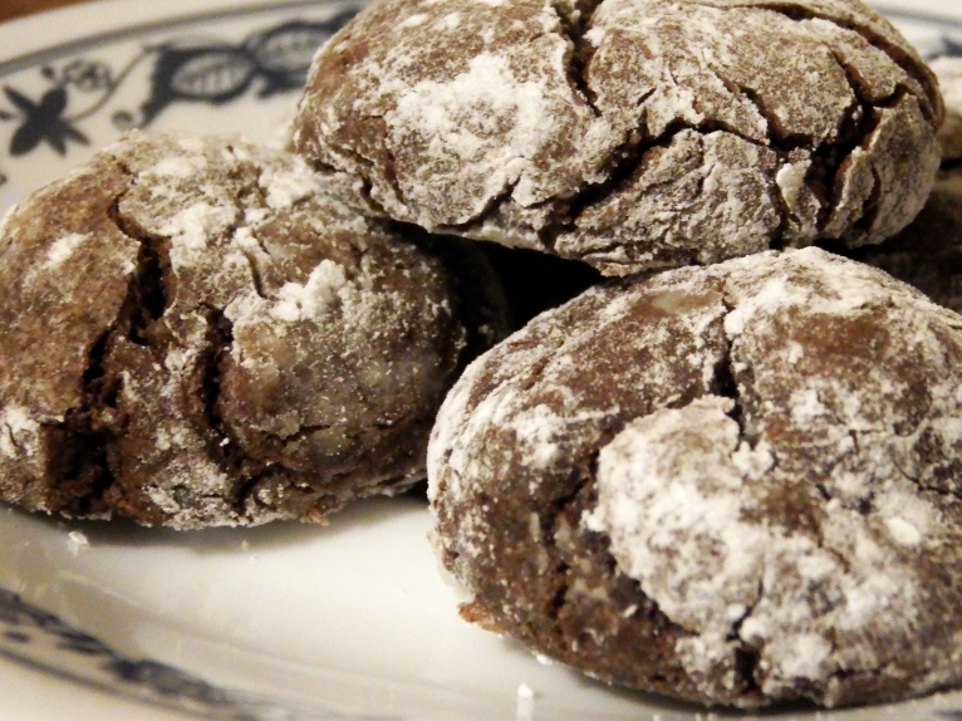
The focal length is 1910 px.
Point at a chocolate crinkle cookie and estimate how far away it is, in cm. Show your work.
Position in the image: (626, 103)
Opposite edges: (309, 83), (937, 123)
Size in the image = sqrt((937 - 309)^2 + (123 - 83)^2) = 629 px
Real size: about 5.3 cm
Distance = focal length * real size / size in the image = 1910 * 5.3 / 629 = 16.1 cm
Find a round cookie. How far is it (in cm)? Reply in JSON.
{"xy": [760, 484], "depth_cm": 14.6}
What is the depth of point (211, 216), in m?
0.173
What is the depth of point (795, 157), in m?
0.158
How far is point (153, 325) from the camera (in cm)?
16.7
